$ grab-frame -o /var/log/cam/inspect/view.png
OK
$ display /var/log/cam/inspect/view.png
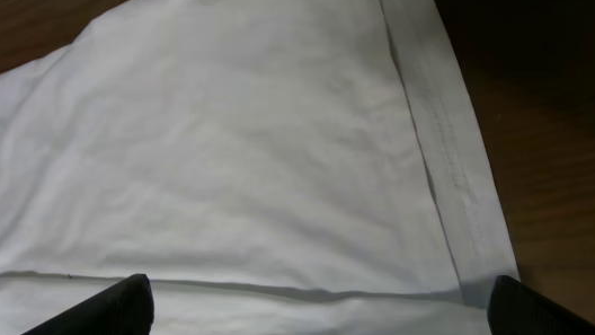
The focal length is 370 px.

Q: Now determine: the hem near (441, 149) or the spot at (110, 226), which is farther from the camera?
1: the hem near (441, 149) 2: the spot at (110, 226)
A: 2
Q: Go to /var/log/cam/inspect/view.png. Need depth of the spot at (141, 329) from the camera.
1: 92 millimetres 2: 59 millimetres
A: 1
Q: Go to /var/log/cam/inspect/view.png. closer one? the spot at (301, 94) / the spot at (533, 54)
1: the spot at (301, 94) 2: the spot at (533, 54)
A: 2
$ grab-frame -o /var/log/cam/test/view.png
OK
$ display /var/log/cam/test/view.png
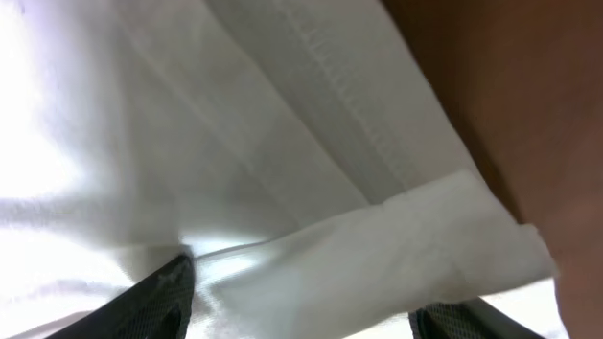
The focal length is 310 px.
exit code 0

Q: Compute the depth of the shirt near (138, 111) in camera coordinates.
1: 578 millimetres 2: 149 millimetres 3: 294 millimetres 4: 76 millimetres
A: 4
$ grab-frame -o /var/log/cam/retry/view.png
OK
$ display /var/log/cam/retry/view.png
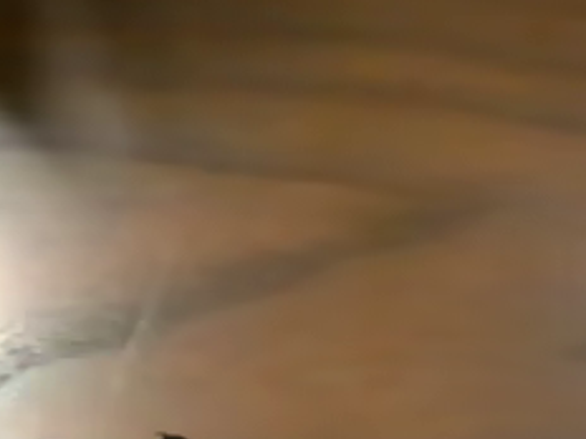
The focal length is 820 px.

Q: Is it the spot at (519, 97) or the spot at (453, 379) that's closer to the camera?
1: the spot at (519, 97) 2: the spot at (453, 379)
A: 1
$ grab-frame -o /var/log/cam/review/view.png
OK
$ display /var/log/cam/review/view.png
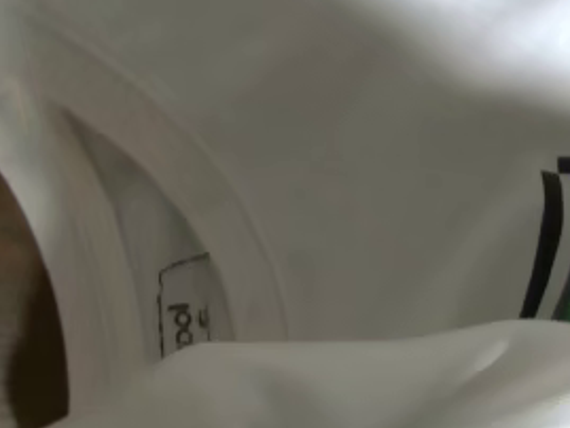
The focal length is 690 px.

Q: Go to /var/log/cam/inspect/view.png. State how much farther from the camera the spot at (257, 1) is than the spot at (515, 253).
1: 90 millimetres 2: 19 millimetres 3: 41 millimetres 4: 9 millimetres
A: 3
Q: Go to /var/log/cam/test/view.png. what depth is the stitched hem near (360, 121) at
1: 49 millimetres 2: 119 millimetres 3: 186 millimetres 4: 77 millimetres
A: 4
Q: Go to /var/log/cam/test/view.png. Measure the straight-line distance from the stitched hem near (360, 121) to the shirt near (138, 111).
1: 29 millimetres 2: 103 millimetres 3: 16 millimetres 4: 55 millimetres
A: 4
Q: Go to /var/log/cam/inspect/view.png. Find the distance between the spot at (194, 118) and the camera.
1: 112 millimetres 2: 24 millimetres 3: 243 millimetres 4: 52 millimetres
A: 3
